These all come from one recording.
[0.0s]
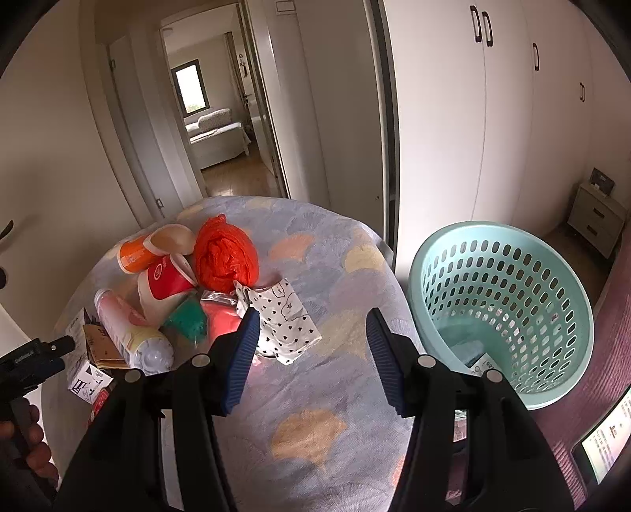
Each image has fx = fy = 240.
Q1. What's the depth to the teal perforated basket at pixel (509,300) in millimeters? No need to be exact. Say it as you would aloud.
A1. three hundred ten millimetres

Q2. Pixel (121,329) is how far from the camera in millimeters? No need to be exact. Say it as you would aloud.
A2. one hundred sixty-nine millimetres

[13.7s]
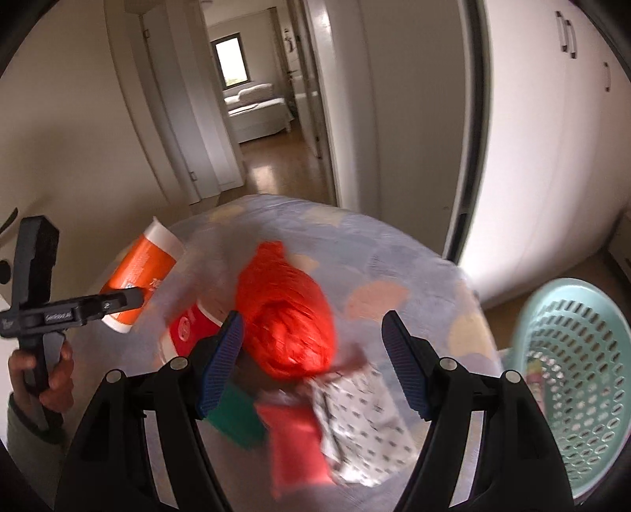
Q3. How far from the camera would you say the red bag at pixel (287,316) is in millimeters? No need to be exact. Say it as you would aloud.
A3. one hundred forty-two millimetres

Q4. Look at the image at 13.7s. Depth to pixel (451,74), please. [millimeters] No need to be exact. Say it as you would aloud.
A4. three hundred eleven millimetres

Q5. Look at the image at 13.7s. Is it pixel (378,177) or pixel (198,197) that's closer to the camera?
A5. pixel (378,177)

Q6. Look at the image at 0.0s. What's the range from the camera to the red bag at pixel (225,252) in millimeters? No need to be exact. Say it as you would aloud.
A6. two hundred twenty-two millimetres

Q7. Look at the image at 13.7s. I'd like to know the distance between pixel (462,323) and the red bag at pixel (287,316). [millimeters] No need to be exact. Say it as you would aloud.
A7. one hundred forty-one millimetres

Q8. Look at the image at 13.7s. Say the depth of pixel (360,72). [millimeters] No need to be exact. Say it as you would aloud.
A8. six hundred eighty-eight millimetres

